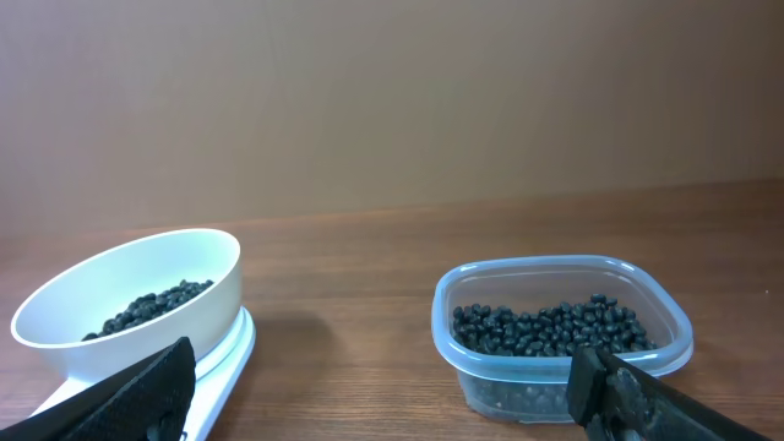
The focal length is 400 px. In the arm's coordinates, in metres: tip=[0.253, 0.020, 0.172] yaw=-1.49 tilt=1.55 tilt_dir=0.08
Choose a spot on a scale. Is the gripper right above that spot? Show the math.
Scale: at (222, 365)
Spot straight below the gripper: below the image
Error right in the image ≈ -0.162 m
Error up in the image ≈ 0.177 m
Image right, in the arm's axes = (cos(yaw), sin(yaw)) = (cos(-1.49), sin(-1.49)) = (0.081, -0.997)
Image up, in the arm's axes = (-sin(yaw), cos(yaw)) = (0.997, 0.081)
Move = error right · image right + error up · image up = -0.162 · (0.081, -0.997) + 0.177 · (0.997, 0.081) = (0.163, 0.176) m
New position = tip + move = (0.253, 0.020) + (0.163, 0.176) = (0.416, 0.196) m
Distance to move = √(0.163² + 0.176²) = 0.240 m
Lined up (within 0.02 m)? 0.240 ≥ 0.02, so no
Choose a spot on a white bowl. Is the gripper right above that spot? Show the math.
White bowl: at (142, 267)
Spot straight below the gripper: below the image
Error right in the image ≈ -0.262 m
Error up in the image ≈ 0.265 m
Image right, in the arm's axes = (cos(yaw), sin(yaw)) = (cos(-1.49), sin(-1.49)) = (0.081, -0.997)
Image up, in the arm's axes = (-sin(yaw), cos(yaw)) = (0.997, 0.081)
Move = error right · image right + error up · image up = -0.262 · (0.081, -0.997) + 0.265 · (0.997, 0.081) = (0.243, 0.283) m
New position = tip + move = (0.253, 0.020) + (0.243, 0.283) = (0.496, 0.303) m
Distance to move = √(0.243² + 0.283²) = 0.373 m
Lined up (within 0.02 m)? 0.373 ≥ 0.02, so no
